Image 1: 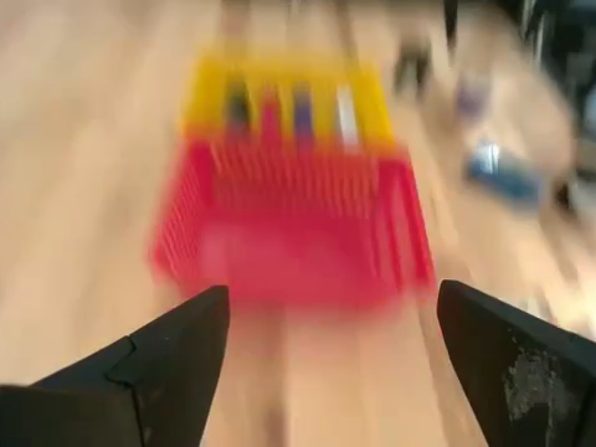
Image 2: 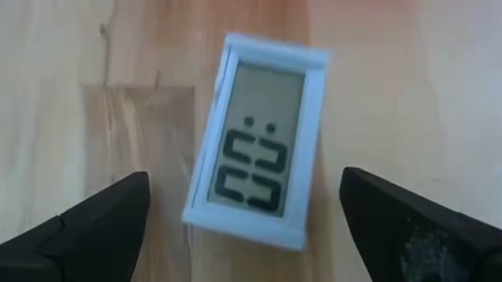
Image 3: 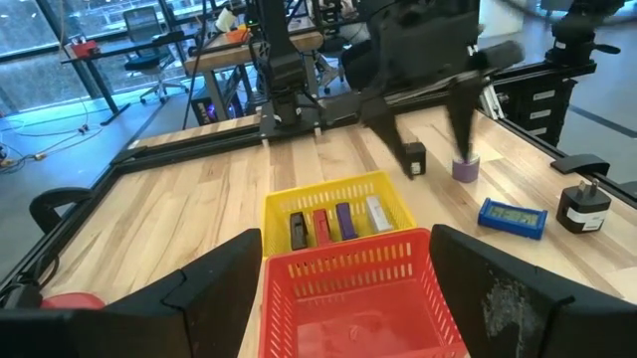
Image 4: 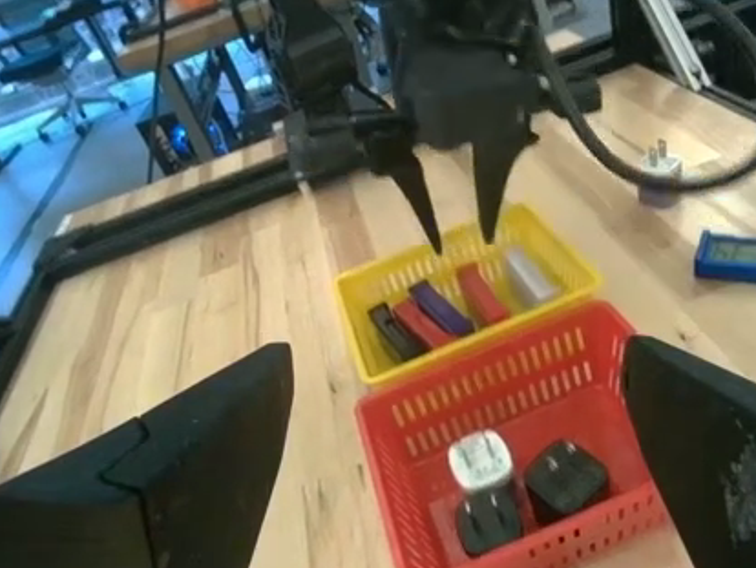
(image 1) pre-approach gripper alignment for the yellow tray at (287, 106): Left 1.0 inches; up 1.3 inches.
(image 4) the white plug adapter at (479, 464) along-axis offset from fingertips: 5.7 inches.
